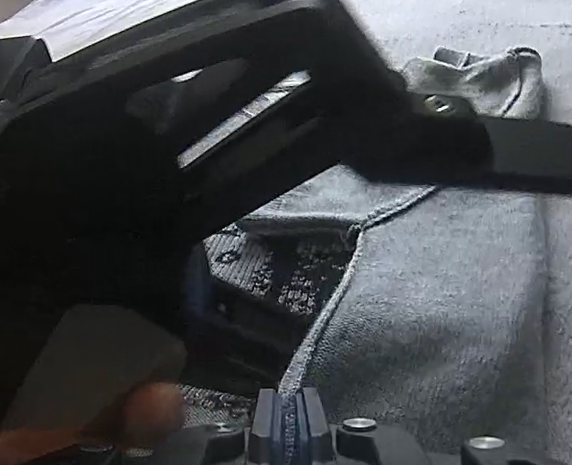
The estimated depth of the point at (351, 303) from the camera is 22 centimeters.
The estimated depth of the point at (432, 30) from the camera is 51 centimeters.
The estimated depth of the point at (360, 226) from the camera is 27 centimeters.
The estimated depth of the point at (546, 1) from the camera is 53 centimeters.
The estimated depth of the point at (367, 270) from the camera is 24 centimeters.
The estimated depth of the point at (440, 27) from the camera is 52 centimeters.
